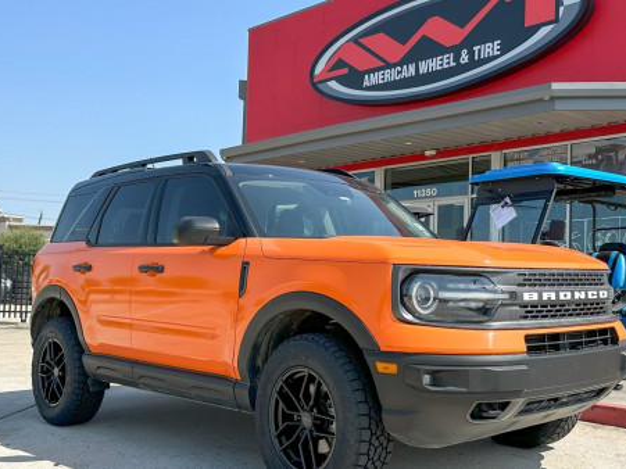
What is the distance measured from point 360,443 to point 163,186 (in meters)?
2.68

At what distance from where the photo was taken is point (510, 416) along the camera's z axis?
10.9ft

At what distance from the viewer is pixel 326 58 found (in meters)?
18.4

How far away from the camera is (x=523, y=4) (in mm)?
14238

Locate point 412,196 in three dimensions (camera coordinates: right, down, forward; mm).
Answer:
(2461, -939, 17007)

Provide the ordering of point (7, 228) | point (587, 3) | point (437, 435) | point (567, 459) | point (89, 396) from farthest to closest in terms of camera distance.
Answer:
point (7, 228) → point (587, 3) → point (89, 396) → point (567, 459) → point (437, 435)

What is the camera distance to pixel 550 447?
477cm

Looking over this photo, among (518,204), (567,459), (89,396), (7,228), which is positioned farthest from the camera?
(7,228)

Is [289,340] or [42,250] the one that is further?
[42,250]

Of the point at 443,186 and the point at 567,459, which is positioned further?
the point at 443,186

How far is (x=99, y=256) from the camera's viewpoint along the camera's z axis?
5.39m

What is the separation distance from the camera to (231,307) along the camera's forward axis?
13.5 feet

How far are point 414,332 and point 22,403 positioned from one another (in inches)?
187

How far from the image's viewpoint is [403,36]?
16.7 meters

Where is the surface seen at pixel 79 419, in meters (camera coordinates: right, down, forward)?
(-1.81, 1.44, 5.48)

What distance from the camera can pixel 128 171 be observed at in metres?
5.77

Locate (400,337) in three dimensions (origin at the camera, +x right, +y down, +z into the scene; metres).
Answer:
(0.41, 0.48, 3.24)

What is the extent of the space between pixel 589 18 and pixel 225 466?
12242 mm

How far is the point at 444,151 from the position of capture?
638 inches

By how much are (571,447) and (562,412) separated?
51.6 inches

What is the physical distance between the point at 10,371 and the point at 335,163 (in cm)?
1090

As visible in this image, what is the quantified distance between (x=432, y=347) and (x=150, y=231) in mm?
2619

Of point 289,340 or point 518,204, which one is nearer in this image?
point 289,340
